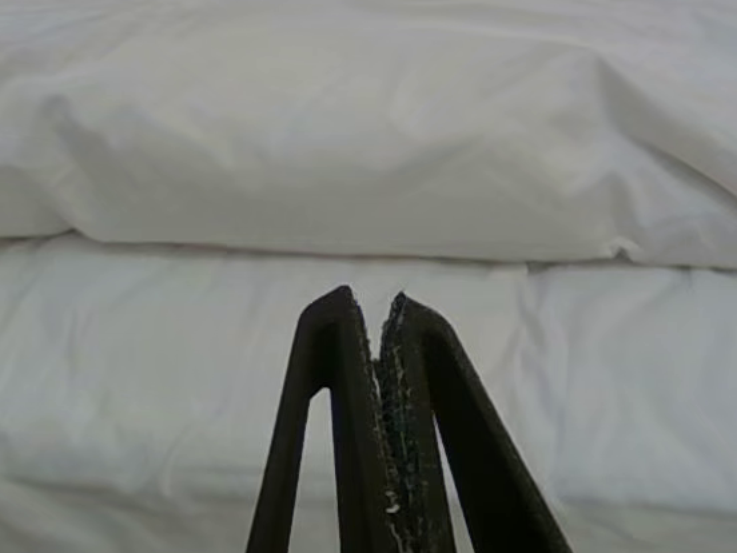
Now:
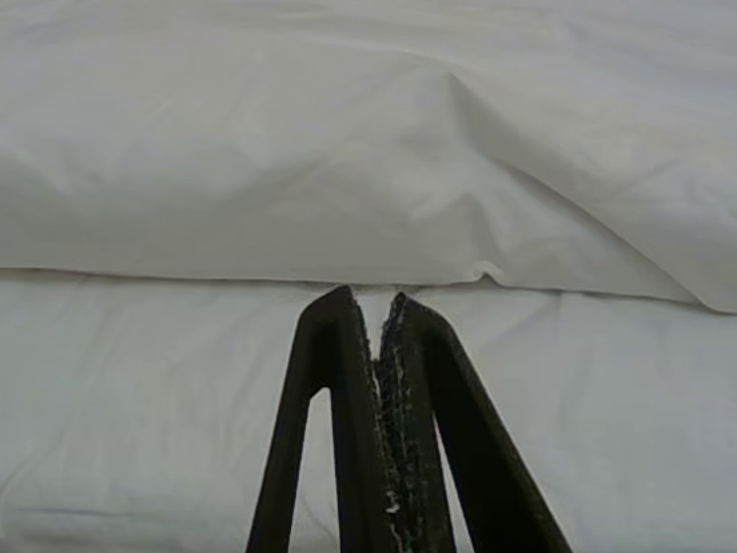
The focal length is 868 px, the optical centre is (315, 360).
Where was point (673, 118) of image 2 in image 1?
out of view
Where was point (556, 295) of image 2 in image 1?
[685, 271]
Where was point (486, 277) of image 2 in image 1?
[621, 253]
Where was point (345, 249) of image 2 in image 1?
[492, 224]
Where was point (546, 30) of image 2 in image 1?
[673, 19]
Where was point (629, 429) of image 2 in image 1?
out of view
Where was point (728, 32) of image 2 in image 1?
out of view
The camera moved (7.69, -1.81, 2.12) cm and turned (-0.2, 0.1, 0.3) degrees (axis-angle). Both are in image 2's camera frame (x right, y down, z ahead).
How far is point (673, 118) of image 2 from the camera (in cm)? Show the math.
Match in image 1: out of view, so can't triangulate
Depth ~ 41.5 cm
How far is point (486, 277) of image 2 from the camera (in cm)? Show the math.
Match in image 1: (621, 253)
Lens distortion: small
Without the rotation = (621, 253) rotated by (0.2, -0.1, -0.3) degrees = (619, 248)
Shift in x = 619 - 486 = 133 px
Pixels from centre = 619 - 315 = 304 px
Depth = (focal length * move right - pixels from centre * move ahead) / shift = (868 * 7.69 - 304 * 2.12) / 133 = (6674.92 - 644.48) / 133 = 6030.44 / 133 = 45.3 cm
